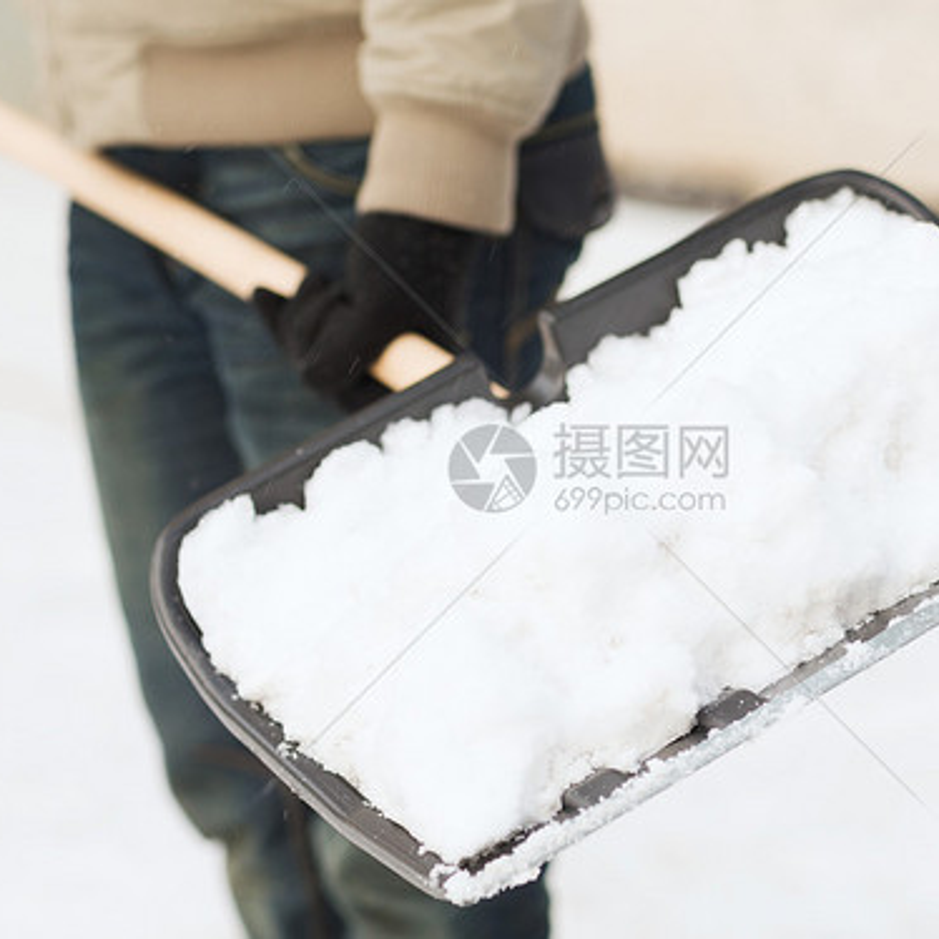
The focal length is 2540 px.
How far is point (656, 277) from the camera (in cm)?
139.5
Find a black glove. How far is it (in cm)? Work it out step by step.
Location: (375, 302)
Edges: (295, 360), (475, 234)
Apparent size = √((475 - 295)² + (360 - 234)²) = 220 px
Real size ≈ 12.4 cm
Depth = focal length · real size / apparent size = 2540 · 12.4 / 220 = 143.2 cm
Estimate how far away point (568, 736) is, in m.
1.173
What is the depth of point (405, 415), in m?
1.352
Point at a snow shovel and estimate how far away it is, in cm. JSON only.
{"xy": [726, 714], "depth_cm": 117.7}
